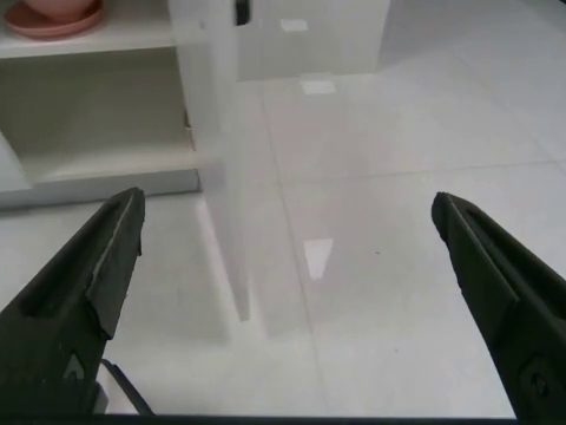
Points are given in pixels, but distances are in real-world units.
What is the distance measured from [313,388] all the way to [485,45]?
146.2 centimetres

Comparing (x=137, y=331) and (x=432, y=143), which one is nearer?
(x=137, y=331)

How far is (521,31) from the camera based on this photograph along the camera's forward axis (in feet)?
5.246

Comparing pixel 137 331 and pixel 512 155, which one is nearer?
pixel 137 331

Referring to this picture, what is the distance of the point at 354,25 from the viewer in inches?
51.01

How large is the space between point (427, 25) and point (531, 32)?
408 mm

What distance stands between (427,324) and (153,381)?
53.9 cm

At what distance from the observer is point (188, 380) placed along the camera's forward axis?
697 mm

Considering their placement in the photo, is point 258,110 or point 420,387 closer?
point 420,387

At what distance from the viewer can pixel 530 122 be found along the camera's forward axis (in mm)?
1224

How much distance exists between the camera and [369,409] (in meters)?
0.673

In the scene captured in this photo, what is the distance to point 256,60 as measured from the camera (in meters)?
1.309

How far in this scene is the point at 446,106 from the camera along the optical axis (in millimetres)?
1259

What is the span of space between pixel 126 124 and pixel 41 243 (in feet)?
1.143

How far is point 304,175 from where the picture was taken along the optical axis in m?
1.041

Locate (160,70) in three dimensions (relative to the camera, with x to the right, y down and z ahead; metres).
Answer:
(-0.351, -0.409, 1.088)

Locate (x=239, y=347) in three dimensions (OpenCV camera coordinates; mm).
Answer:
(-83, 260, 740)

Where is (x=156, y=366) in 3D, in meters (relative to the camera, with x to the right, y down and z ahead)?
(-0.237, 0.288, 0.709)

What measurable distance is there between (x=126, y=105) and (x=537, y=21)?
5.564ft

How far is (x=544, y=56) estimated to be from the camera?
4.859 feet

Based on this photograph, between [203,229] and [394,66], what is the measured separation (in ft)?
3.132
